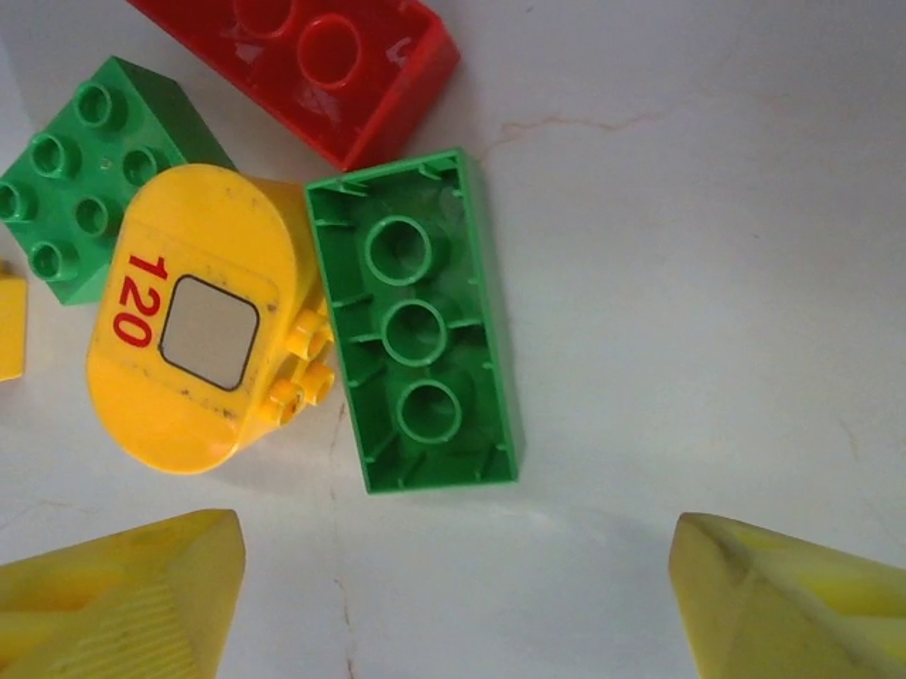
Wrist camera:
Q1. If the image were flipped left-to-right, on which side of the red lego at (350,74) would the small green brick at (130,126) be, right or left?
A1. right

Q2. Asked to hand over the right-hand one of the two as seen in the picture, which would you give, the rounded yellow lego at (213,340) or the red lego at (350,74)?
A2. the red lego

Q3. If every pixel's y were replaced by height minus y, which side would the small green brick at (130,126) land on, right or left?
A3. left

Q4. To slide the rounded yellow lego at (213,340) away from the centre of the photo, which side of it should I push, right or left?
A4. right

